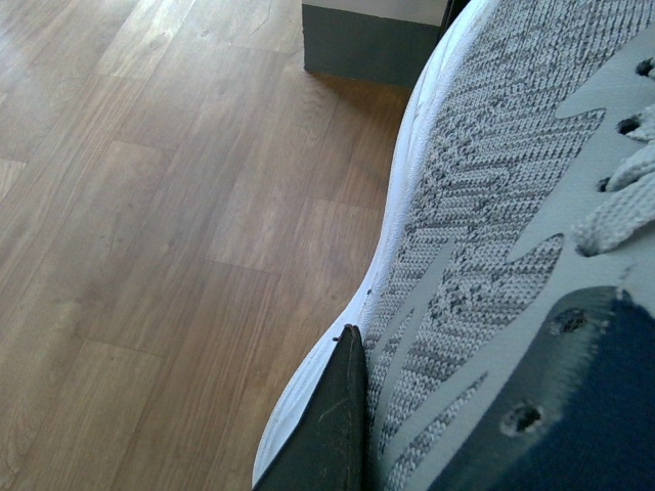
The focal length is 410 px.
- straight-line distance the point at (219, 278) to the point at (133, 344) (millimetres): 132
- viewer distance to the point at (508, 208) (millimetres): 80
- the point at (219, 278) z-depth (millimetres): 546
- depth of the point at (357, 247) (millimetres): 567
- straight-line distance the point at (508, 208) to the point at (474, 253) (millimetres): 11
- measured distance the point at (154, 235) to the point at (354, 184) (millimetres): 297
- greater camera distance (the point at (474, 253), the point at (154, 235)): point at (154, 235)
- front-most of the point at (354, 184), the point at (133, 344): point at (133, 344)
